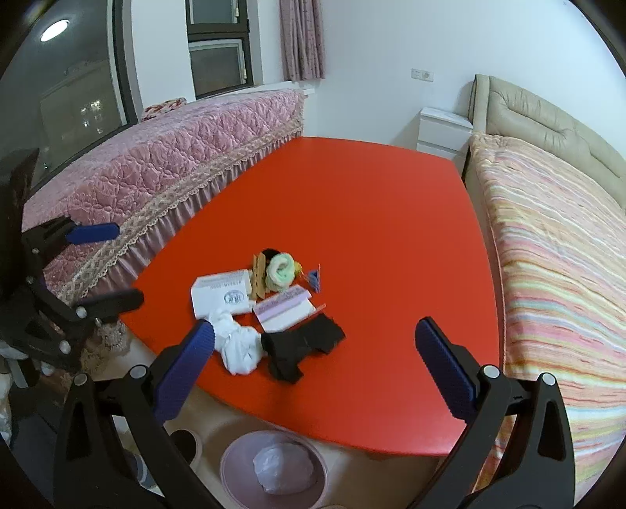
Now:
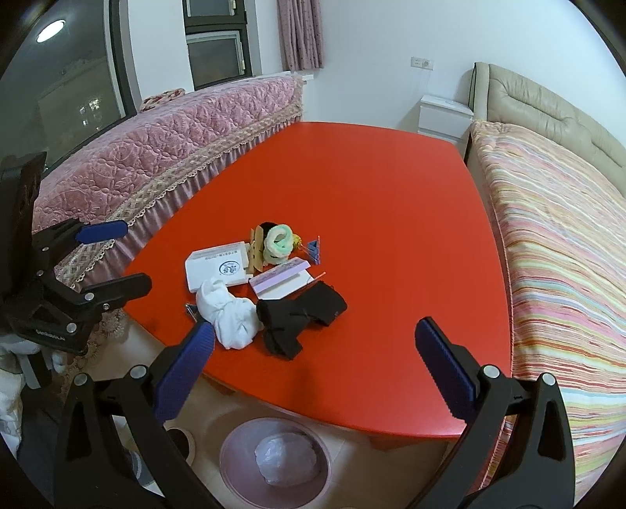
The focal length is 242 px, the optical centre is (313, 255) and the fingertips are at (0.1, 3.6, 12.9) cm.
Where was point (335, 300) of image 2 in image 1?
[335, 331]
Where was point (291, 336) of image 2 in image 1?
[292, 364]
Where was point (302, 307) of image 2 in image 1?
[303, 336]
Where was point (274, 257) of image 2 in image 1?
[276, 285]
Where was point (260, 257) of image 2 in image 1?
[262, 284]
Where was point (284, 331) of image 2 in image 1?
[286, 361]
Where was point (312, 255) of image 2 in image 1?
[312, 283]
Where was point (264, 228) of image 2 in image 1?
[266, 255]
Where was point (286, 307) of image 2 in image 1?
[288, 338]
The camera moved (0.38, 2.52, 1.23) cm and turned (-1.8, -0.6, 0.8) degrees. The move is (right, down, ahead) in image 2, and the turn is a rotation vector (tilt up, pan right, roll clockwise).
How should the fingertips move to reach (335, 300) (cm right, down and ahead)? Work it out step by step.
In image 1: (335, 331)
Lens distortion: too large to triangulate
Depth by eye ~ 21.6 cm
Right of the camera ~ 2.1 cm
Down from the camera ~ 4.1 cm
From the fingertips = (right, down, depth) - fingertips = (2.1, 4.1, 21.6) - (0.1, 3.6, 12.9) = (2.0, 0.5, 8.7) cm
If I closed now, would that point be between the fingertips? no
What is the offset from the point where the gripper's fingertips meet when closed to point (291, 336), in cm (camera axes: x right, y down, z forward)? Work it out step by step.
In image 1: (292, 364)
Lens distortion: too large to triangulate
Depth by eye ~ 19.3 cm
Right of the camera ~ -1.8 cm
Down from the camera ~ 6.8 cm
From the fingertips = (right, down, depth) - fingertips = (-1.8, 6.8, 19.3) - (0.1, 3.6, 12.9) = (-1.9, 3.2, 6.4) cm
If I closed now, would that point be between the fingertips? no
